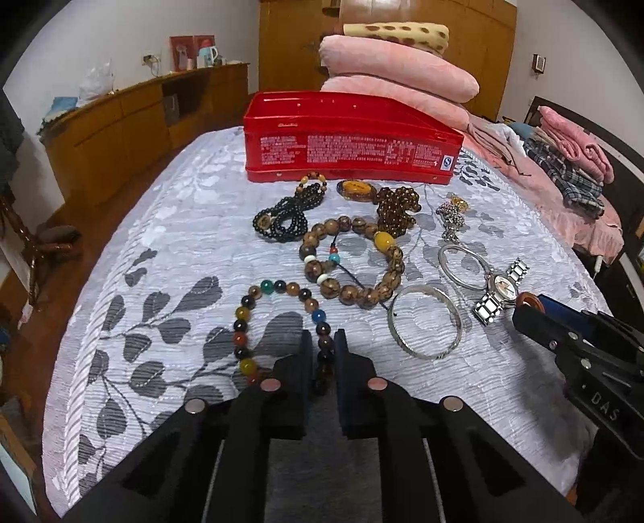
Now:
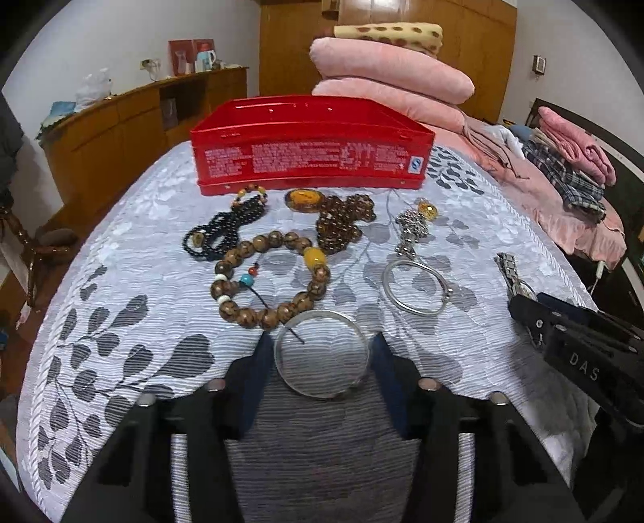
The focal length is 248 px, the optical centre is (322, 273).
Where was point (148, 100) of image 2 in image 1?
[150, 95]
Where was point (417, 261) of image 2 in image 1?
[461, 246]
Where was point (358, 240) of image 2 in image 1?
[412, 227]
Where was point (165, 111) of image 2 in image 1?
[167, 107]
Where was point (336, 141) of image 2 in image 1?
[384, 138]
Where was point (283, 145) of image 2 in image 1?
[337, 138]
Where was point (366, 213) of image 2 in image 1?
[414, 204]
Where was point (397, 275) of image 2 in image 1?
[448, 257]
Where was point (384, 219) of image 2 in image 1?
[427, 210]
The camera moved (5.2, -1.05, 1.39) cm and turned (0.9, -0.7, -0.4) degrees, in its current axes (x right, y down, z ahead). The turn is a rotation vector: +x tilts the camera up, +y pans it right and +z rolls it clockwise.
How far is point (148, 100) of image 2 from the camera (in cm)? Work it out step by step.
Same point in image 1: (150, 95)
Lens distortion: too large to triangulate
Estimated depth: about 99.8 cm
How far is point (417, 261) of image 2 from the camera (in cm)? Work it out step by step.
Same point in image 1: (461, 246)
Lens distortion: too large to triangulate
Estimated depth: about 17.4 cm
